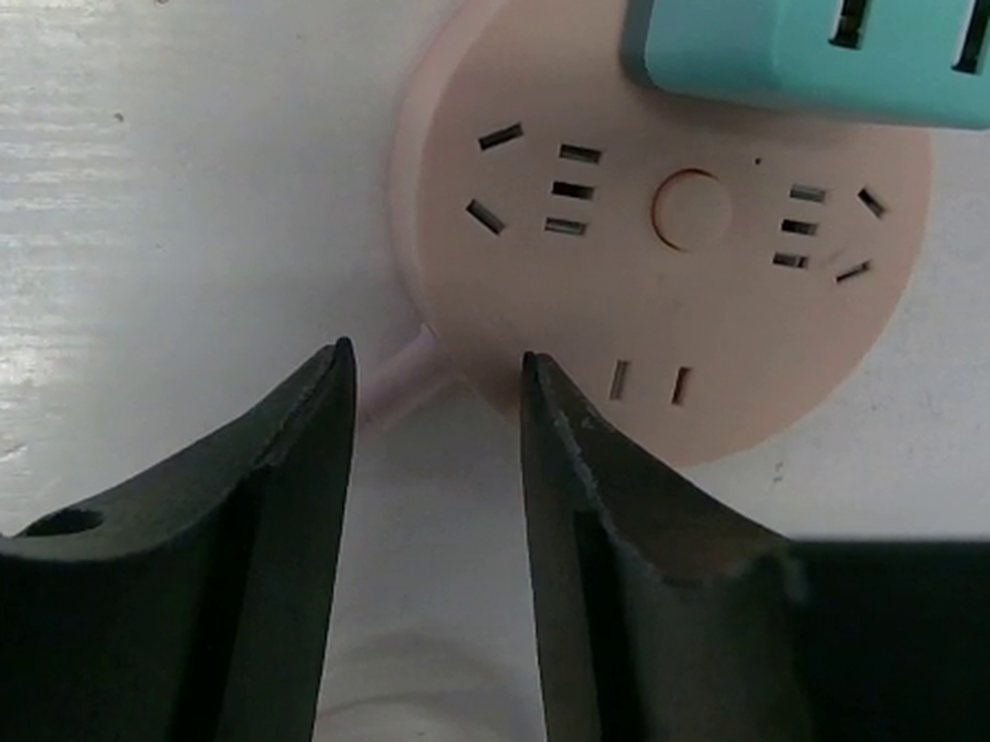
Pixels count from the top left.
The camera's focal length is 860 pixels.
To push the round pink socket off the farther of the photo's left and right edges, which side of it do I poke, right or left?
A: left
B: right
B: right
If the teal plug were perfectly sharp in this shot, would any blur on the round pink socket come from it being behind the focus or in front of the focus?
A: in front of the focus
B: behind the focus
B: behind the focus
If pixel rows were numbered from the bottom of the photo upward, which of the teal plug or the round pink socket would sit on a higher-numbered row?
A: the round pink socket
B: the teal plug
B: the teal plug
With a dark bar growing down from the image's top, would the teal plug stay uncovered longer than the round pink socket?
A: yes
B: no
B: no
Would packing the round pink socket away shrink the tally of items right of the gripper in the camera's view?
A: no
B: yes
B: yes
